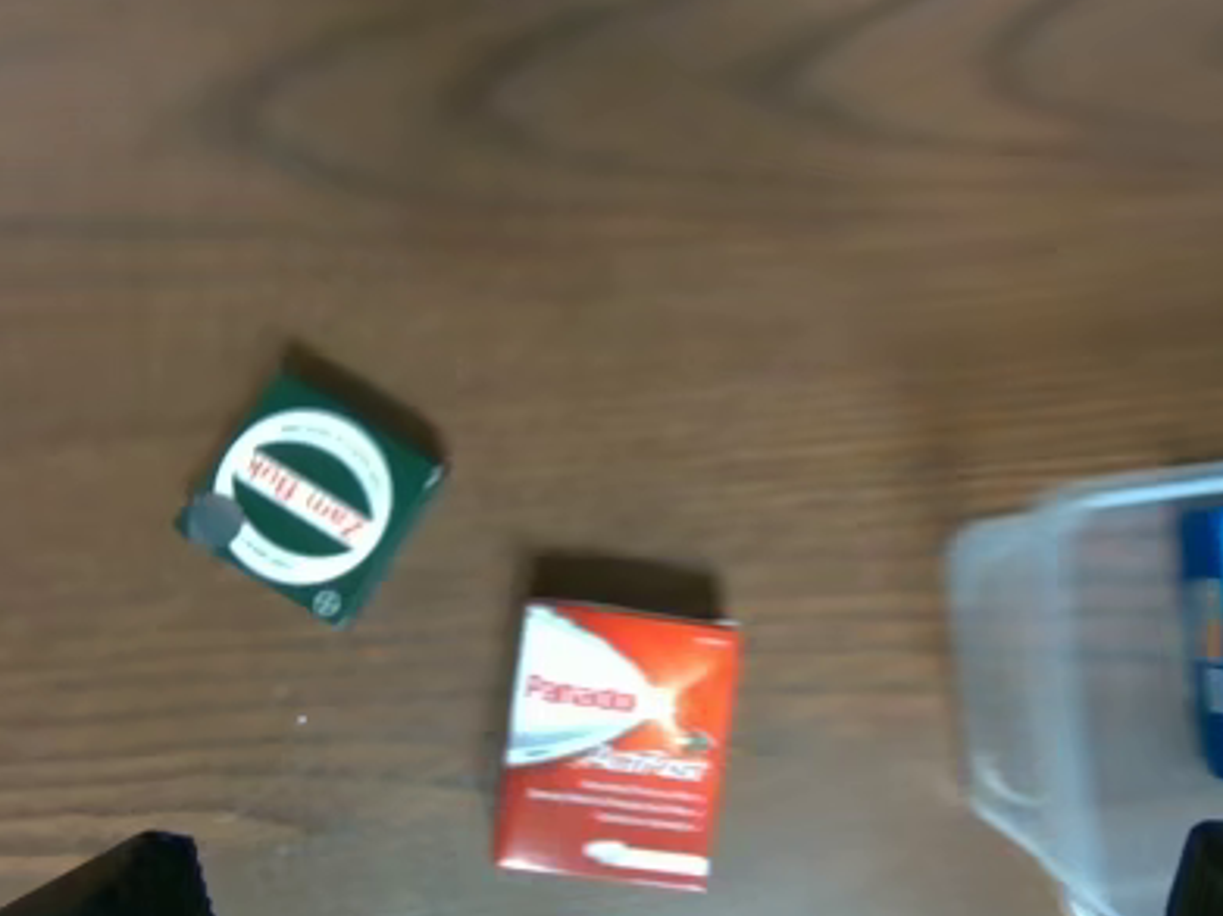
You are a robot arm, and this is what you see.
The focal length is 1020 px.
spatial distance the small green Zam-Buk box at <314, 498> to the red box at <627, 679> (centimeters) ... 11.9
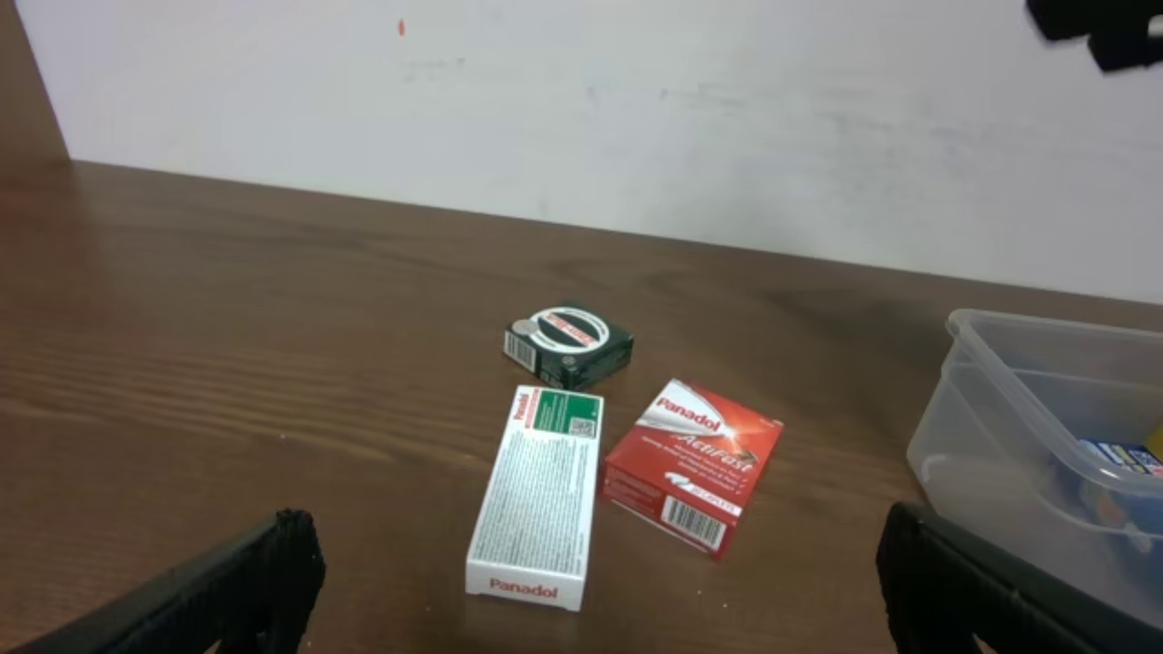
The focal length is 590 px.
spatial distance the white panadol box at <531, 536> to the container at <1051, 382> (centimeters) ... 30.8
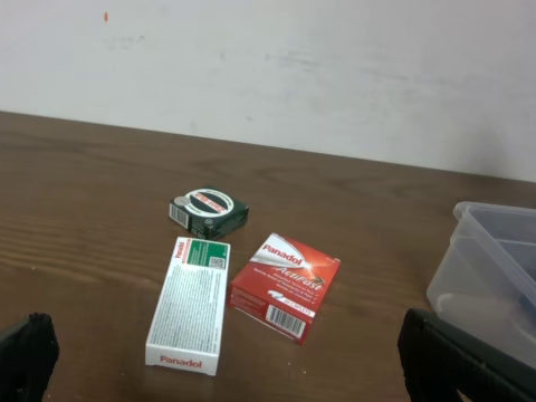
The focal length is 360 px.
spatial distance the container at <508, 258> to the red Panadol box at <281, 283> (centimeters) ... 15.9
